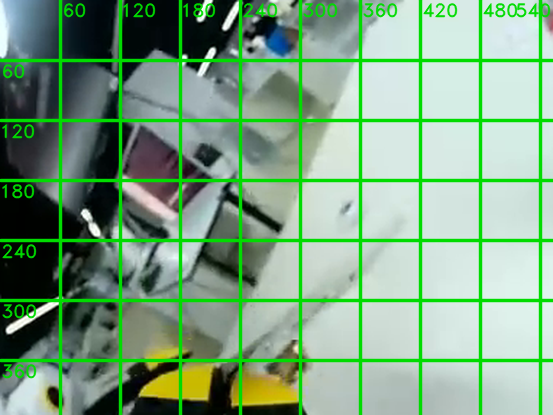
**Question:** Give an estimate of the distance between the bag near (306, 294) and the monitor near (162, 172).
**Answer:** ~49.5 centimeters

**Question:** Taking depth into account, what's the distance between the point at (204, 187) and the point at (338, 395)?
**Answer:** 56.3 centimeters or so.

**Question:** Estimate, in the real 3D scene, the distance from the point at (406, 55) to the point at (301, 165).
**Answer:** I'd say 241.5 centimeters.

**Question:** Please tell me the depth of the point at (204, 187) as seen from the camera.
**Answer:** Its depth is about 71.4 centimeters.

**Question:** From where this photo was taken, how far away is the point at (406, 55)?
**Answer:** The depth is 56.1 centimeters.

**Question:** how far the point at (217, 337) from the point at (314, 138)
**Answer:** 212.3 centimeters

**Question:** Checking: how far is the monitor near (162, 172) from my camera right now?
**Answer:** I'd estimate 72.6 centimeters.

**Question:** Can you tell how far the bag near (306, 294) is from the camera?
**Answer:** The depth is 41.7 centimeters.

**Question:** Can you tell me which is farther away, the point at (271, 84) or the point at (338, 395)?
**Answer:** The point at (271, 84), I'd say.

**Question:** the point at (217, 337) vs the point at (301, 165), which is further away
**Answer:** I think the point at (301, 165).

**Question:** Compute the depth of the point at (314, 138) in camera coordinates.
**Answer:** 304.8 centimeters from the camera.

